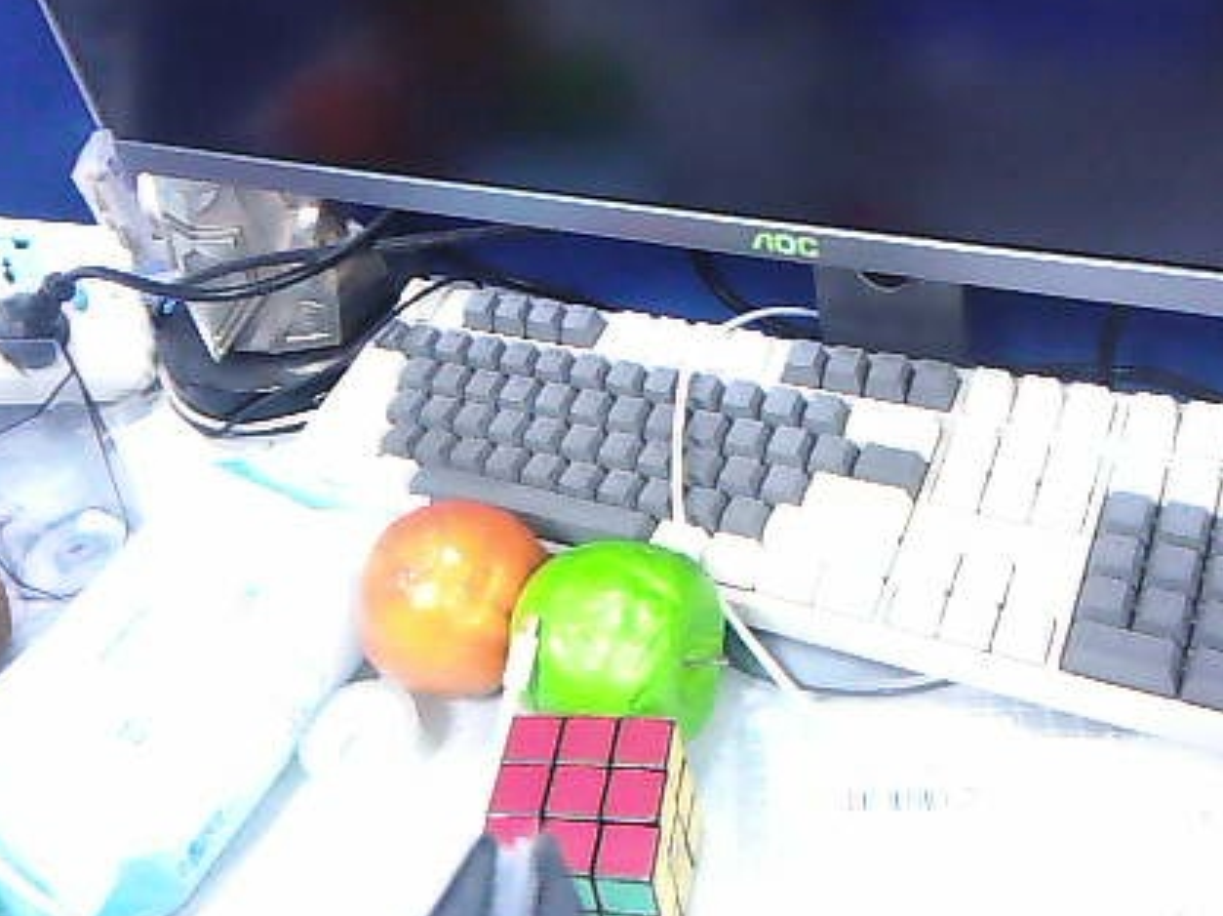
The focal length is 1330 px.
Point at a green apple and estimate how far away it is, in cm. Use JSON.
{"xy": [630, 618], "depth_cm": 46.3}
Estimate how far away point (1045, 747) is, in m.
0.47
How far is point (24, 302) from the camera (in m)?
0.66
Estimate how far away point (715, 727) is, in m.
0.51
